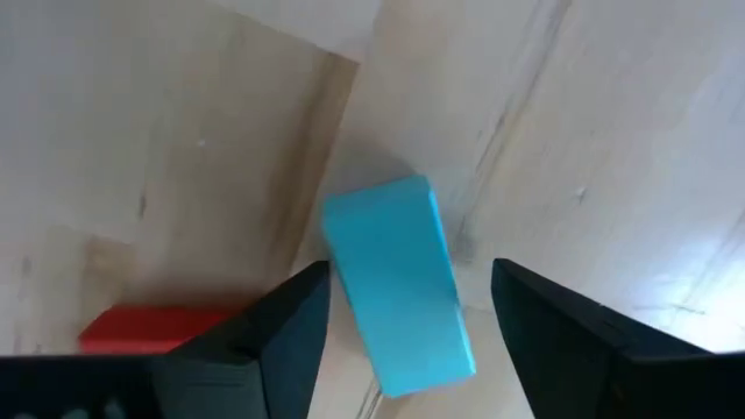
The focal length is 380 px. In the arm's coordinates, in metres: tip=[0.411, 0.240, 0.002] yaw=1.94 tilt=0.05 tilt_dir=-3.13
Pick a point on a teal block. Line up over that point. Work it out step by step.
Teal block: at (384, 234)
Going straight down, the gripper lands at: (416, 274)
Gap right in the picture ≈ -0.008 m
Gap up in the picture ≈ 0.017 m
Picture right, in the arm's axes = (cos(yaw), sin(yaw)) = (cos(1.94), sin(1.94)) = (-0.361, 0.933)
Picture up, in the arm's axes = (-sin(yaw), cos(yaw)) = (-0.933, -0.361)
Move = gap right × picture right + gap up × picture up = -0.008 × (-0.361, 0.933) + 0.017 × (-0.933, -0.361) = (-0.013, -0.014) m
New position = tip + move = (0.411, 0.240) + (-0.013, -0.014) = (0.398, 0.226) m
Distance to move = √((-0.013)² + (-0.014)²) = 0.019 m
Lined up to begin with (within 0.02 m)? 0.019 < 0.02, so yes
